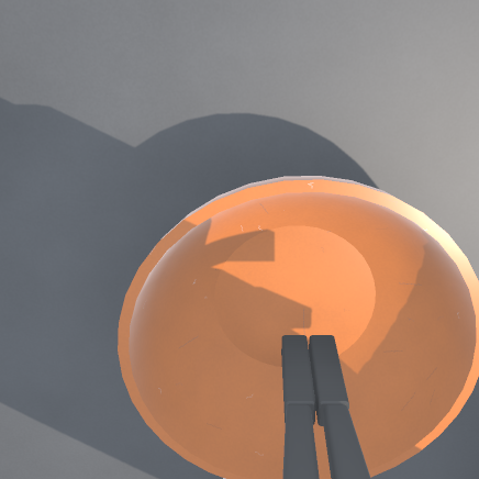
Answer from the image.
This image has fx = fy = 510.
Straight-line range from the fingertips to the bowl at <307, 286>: 2 centimetres.
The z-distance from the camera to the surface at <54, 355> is 18 centimetres.
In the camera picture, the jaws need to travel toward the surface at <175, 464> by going down.
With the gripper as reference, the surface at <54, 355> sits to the left.
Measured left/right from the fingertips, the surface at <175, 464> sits 5 centimetres left.
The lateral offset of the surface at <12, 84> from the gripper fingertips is 8 centimetres left.
